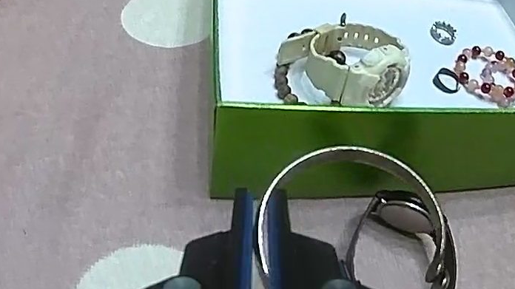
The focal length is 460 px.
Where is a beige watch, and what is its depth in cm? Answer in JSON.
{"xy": [369, 82], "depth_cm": 24.8}
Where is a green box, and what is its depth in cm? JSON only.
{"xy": [460, 148], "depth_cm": 20.7}
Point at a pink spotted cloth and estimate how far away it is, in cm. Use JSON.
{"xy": [69, 169], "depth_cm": 22.5}
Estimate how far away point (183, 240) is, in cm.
20.8
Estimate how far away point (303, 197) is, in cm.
23.1
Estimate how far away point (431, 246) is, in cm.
21.8
